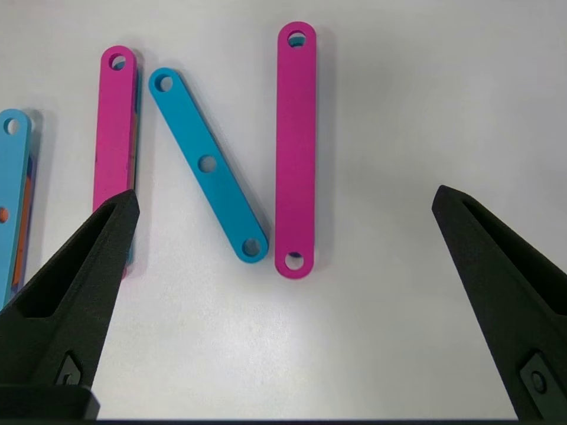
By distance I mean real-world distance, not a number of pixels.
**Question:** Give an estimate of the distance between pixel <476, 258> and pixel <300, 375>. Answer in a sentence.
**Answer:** The direct distance between pixel <476, 258> and pixel <300, 375> works out to 12.7 centimetres.

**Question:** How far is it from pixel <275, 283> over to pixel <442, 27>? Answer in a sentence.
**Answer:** Pixel <442, 27> lies at a distance from pixel <275, 283> of about 15.8 centimetres.

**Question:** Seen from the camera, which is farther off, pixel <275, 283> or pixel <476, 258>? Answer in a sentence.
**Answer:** Ranking pixel <275, 283> and pixel <476, 258> by depth, the farther comes out as pixel <275, 283>.

